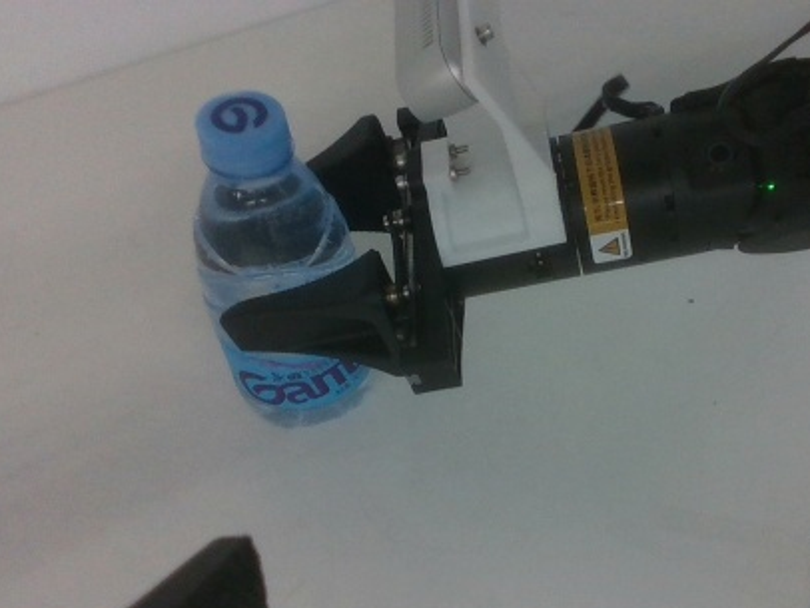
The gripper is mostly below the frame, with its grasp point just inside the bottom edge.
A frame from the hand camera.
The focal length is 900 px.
How far is the bottle laterally from where the fingertips are in meters? Roughly is fine.
Probably 0.09 m to the left.

Tell me the distance between the camera and the bottle. Give it in meters. Roughly is fine.
Maybe 0.34 m.

